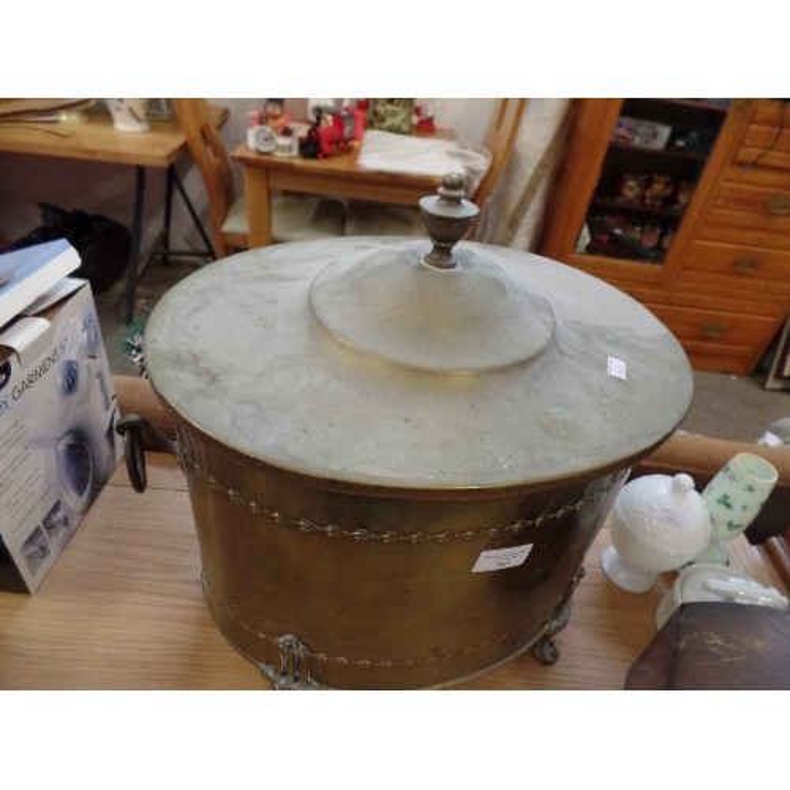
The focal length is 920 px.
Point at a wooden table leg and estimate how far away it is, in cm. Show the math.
Position in the image: (135, 244)
Edges: (128, 323), (141, 165)
Apparent span = sqrt((141 - 128)^2 + (323 - 165)^2) = 159 px
Actual span: about 52.0 cm
Depth = focal length * actual span / apparent span = 920 * 52.0 / 159 = 300.9 cm
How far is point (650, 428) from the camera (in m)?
1.55
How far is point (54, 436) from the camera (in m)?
1.83
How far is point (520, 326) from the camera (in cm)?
159.7
